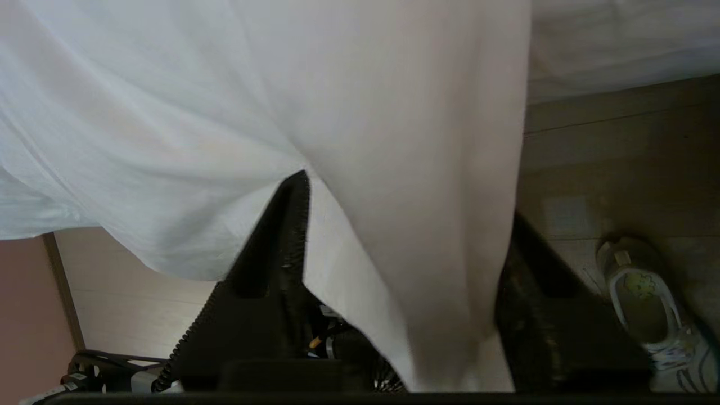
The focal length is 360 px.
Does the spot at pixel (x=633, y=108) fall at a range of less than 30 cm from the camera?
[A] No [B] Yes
A
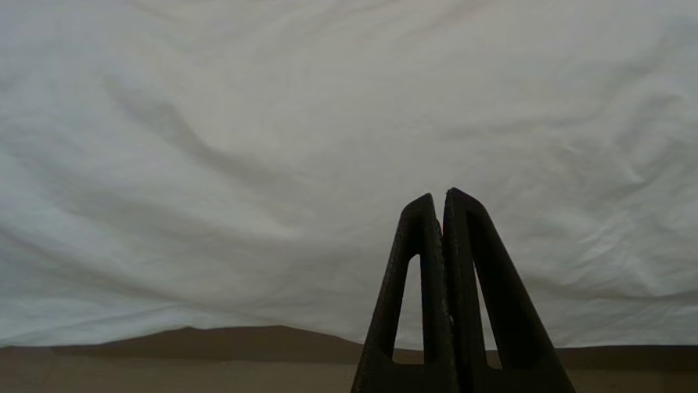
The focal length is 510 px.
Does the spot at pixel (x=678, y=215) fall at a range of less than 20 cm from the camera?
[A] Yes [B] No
B
